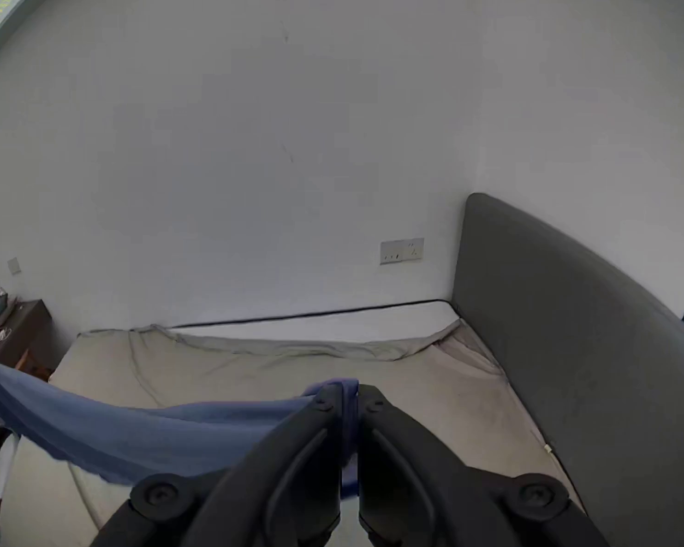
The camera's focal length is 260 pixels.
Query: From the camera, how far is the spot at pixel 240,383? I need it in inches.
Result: 31.1
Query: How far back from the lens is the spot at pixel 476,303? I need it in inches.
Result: 35.9
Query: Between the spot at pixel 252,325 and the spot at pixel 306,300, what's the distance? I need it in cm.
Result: 25.4
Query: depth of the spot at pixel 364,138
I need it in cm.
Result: 77.6
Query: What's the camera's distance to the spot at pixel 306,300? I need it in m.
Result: 1.071
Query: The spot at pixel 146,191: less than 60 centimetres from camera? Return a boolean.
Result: false
